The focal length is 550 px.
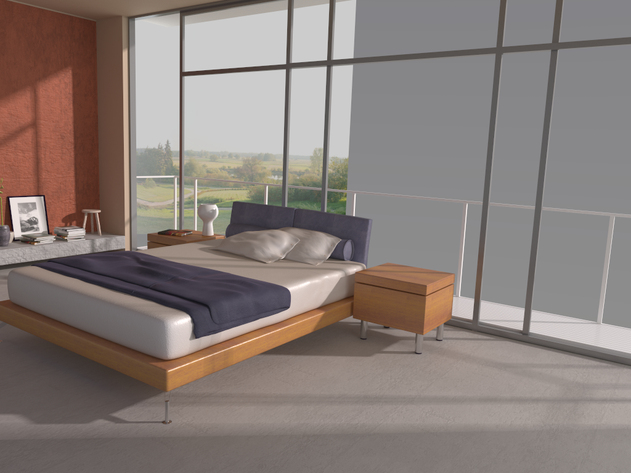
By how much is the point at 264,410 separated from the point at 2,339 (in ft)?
7.59

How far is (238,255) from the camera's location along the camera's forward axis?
489cm

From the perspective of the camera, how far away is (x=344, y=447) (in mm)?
2841

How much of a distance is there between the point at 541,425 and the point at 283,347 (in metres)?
1.91

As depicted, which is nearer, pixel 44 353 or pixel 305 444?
pixel 305 444

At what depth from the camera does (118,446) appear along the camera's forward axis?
2761 millimetres

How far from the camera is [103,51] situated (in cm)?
737

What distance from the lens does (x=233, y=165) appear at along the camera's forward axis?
24.5m

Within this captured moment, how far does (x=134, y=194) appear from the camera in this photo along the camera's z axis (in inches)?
296

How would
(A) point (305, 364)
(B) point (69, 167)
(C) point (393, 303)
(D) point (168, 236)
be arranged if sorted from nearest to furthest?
1. (A) point (305, 364)
2. (C) point (393, 303)
3. (D) point (168, 236)
4. (B) point (69, 167)

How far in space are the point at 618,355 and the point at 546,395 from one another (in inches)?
41.2

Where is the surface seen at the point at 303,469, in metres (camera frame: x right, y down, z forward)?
(-0.06, 1.12, 2.63)

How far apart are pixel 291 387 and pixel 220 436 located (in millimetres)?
741

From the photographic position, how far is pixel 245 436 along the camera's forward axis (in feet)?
9.55

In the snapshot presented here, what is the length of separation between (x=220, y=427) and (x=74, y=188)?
217 inches

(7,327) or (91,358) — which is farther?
(7,327)

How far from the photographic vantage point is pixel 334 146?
1005 inches

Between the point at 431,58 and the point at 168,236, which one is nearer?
the point at 431,58

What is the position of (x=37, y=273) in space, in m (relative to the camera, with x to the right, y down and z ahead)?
(-2.00, 0.27, 3.93)

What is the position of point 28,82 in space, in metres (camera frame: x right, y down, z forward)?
(-3.56, -1.92, 6.78)

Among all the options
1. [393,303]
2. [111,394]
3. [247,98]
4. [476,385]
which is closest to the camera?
[111,394]

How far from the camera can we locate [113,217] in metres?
7.63

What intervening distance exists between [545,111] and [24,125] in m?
5.99
